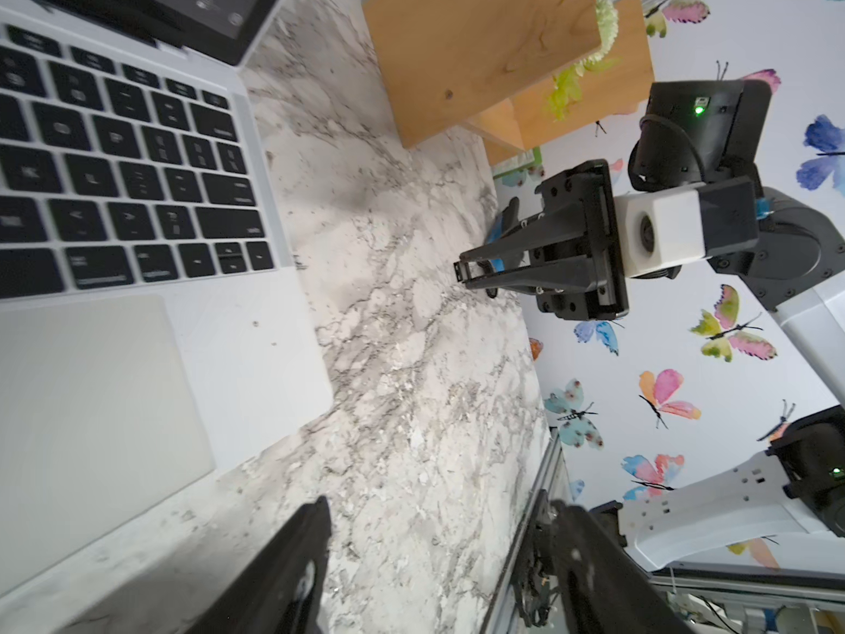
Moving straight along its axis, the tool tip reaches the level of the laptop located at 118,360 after 2.7 in.
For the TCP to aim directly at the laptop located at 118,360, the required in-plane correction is 5.5 in to the left and 0.0 in up.
